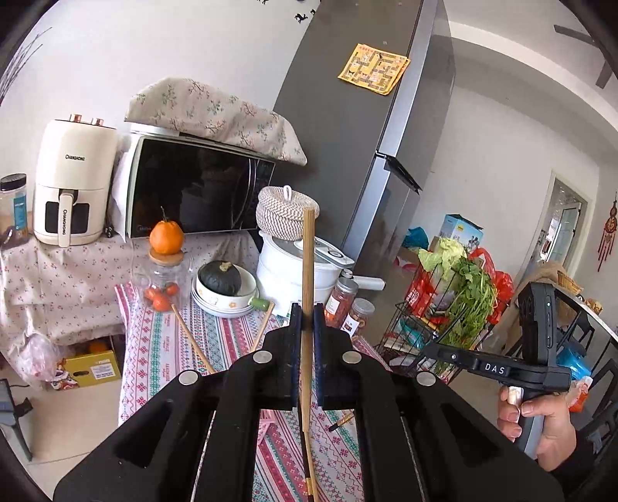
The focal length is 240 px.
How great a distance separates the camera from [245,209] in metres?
0.734

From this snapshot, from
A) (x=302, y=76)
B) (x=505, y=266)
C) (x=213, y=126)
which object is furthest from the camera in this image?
(x=505, y=266)

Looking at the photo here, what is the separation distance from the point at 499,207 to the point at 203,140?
3102 millimetres

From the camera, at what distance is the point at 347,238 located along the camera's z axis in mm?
829

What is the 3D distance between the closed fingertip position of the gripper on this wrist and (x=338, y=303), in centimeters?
47.5

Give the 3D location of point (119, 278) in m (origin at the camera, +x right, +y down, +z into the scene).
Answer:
(-0.508, 0.070, 0.486)

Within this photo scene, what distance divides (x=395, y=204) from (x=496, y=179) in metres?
2.398

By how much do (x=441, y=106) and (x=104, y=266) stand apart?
5.270ft

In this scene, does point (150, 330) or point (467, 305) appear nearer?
point (150, 330)

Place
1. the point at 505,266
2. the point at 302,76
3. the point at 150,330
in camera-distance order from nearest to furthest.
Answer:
the point at 150,330 → the point at 302,76 → the point at 505,266

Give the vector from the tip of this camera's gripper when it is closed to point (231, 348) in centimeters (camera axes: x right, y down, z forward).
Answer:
(-16.2, 16.6, 32.2)

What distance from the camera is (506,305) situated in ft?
1.479

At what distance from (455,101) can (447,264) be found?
3.157 meters

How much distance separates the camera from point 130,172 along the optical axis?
16.09 inches

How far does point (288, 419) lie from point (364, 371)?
0.370m

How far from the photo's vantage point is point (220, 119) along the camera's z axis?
0.488 m

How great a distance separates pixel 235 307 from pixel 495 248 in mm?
3027

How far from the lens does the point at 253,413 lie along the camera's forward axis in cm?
5.5

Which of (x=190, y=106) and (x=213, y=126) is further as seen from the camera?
(x=213, y=126)

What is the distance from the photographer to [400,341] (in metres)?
0.714

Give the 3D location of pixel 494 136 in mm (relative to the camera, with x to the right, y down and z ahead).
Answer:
(2353, -1465, 2054)

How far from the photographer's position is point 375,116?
0.708m

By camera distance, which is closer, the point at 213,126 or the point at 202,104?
the point at 202,104

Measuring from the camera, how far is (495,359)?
142 mm

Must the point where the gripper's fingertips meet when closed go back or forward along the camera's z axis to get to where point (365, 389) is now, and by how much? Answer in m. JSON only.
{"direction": "back", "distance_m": 0.068}

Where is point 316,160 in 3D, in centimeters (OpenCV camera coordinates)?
(3.0, -34.8, 85.6)

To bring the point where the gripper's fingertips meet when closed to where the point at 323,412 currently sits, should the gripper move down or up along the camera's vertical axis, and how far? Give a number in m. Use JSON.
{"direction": "down", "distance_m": 0.264}
